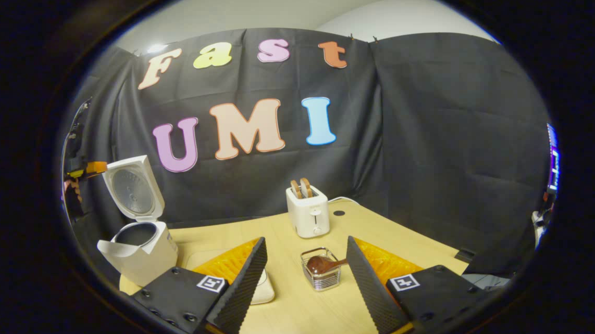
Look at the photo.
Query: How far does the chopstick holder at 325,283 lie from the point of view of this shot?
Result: Estimated at 29.1 centimeters.
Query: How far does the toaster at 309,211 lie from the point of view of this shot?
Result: Estimated at 51.4 centimeters.
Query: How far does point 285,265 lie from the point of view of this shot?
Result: Estimated at 40.7 centimeters.
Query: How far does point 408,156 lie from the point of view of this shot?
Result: Estimated at 84.5 centimeters.
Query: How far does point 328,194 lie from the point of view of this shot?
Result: Estimated at 87.6 centimeters.
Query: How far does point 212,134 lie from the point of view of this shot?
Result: Estimated at 70.8 centimeters.
